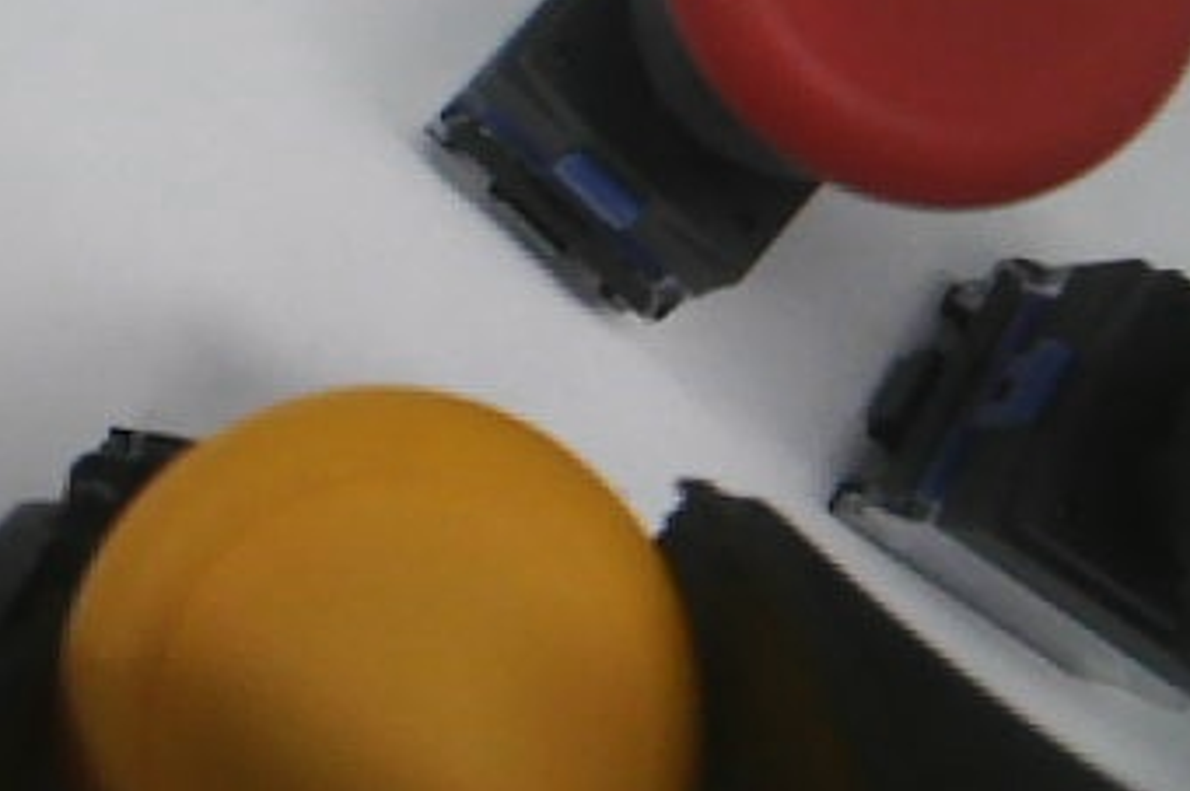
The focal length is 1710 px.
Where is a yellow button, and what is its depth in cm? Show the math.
Location: (379, 687)
Opposite edges: (68, 729), (694, 729)
Apparent size = 694 − 68 = 626 px
Physical size ≈ 3.8 cm
Distance = focal length × physical size ÷ apparent size = 1710 × 3.8 ÷ 626 = 10.4 cm
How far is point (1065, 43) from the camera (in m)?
0.113
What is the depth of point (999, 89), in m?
0.112
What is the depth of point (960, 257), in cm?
19.2
